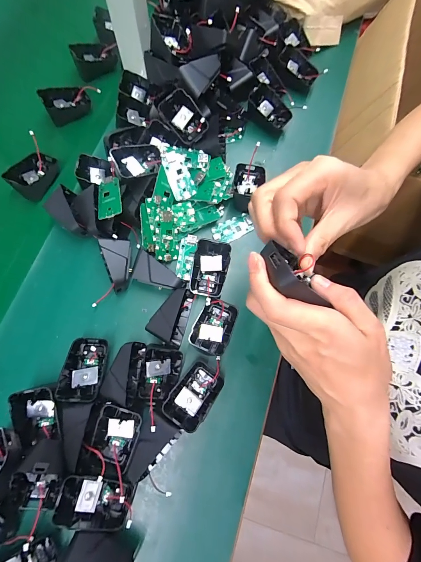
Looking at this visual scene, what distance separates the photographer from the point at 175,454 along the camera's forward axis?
31.6 cm

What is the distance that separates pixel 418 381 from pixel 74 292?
1.271 feet

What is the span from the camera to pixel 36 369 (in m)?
0.339

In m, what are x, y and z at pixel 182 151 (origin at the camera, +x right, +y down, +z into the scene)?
(-0.039, -0.182, 0.391)

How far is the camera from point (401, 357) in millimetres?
244

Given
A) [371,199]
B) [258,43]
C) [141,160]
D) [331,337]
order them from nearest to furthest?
1. [331,337]
2. [371,199]
3. [141,160]
4. [258,43]

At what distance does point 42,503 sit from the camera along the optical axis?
296 mm

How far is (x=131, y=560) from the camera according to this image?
272 mm

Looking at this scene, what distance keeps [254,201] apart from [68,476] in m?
0.313

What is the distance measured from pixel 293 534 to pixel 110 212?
1188 millimetres

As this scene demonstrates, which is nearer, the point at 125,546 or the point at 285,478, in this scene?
the point at 125,546

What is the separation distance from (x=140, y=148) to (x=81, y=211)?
11.9cm

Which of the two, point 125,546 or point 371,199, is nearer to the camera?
point 371,199

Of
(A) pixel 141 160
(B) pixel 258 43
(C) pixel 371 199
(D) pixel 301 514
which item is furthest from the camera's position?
(D) pixel 301 514

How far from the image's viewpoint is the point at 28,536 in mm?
277

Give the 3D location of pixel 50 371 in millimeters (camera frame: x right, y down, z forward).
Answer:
(-194, 110, 337)

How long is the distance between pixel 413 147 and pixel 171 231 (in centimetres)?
27.7

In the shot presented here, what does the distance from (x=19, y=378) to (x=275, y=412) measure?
1.315 ft

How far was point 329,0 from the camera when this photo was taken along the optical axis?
48.0cm

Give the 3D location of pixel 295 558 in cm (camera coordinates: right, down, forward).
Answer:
(28.2, 91.8, 91.8)

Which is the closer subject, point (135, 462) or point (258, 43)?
point (135, 462)

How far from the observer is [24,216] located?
57.3 centimetres

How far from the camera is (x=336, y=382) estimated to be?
0.197m
